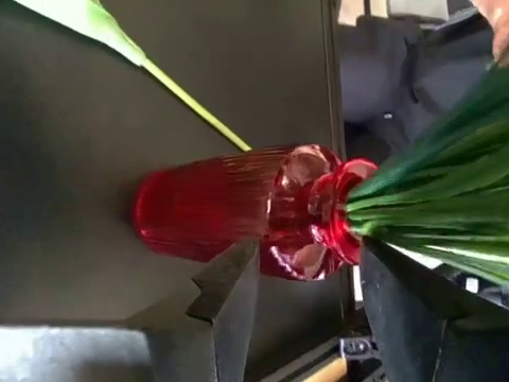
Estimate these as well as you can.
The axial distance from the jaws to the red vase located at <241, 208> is 2.5 cm.
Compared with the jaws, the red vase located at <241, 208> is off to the left.
